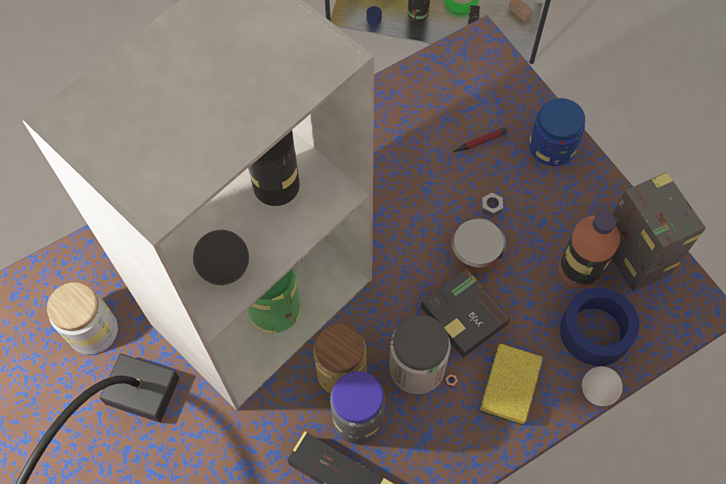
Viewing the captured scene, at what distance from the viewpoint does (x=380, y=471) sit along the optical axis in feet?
4.323

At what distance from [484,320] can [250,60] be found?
2.058 ft

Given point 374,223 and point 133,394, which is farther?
point 374,223

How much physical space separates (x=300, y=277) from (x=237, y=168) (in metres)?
0.587

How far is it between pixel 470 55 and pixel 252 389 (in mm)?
697

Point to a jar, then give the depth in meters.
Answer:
(419,354), 1.259 meters

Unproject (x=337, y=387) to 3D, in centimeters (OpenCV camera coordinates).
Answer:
(-3.4, 19.5, 123.7)

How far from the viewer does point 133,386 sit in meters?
1.328

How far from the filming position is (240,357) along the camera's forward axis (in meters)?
1.384

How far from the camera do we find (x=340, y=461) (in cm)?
128.6

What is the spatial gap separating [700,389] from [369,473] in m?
1.258

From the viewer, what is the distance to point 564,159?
1.505 meters

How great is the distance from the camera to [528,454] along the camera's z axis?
1.326 metres

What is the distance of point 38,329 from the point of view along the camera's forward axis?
141.1cm

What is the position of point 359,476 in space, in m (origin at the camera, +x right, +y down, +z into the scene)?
(-0.005, 0.325, 1.277)

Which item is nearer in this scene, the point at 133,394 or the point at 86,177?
the point at 86,177

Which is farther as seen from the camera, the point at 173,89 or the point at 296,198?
the point at 296,198

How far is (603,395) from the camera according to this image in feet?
4.306
